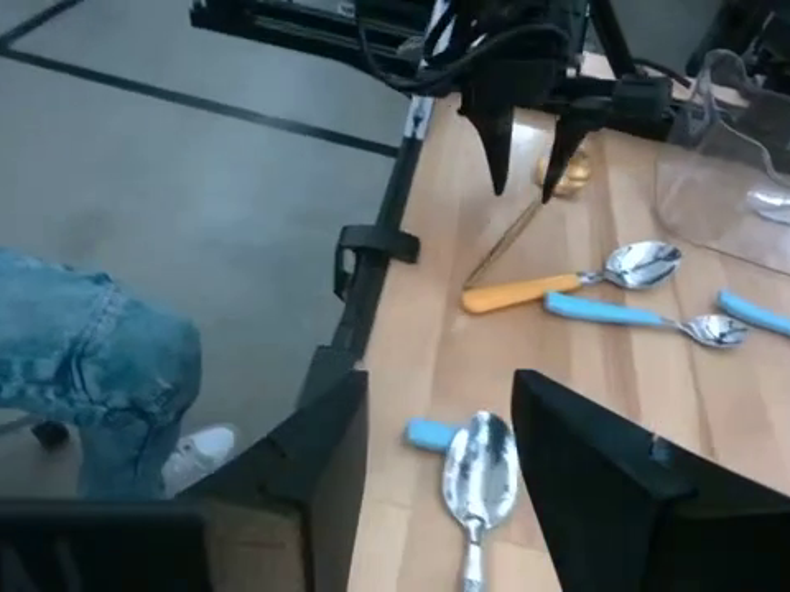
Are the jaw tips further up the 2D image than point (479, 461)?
yes
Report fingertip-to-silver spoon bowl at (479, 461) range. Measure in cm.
19.7 centimeters
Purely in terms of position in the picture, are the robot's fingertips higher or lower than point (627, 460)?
higher
